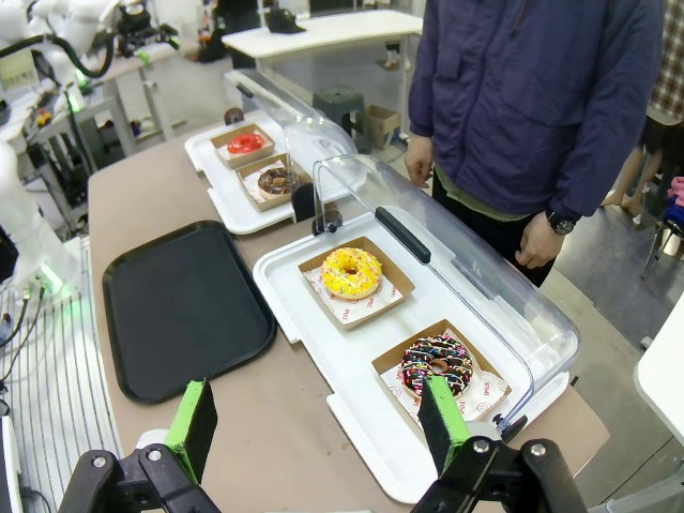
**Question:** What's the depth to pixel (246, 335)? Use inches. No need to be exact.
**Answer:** Maybe 22 inches.

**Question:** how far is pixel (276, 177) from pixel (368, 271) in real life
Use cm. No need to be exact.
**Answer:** Looks like 34 centimeters.

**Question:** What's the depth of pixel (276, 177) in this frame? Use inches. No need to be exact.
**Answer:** Pixel (276, 177) sits about 32 inches away.

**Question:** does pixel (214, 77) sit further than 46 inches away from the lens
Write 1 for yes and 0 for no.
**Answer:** 1

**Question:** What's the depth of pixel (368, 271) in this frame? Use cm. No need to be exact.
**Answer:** 59 centimeters.

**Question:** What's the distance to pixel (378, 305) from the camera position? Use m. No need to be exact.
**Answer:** 0.58 meters, roughly.

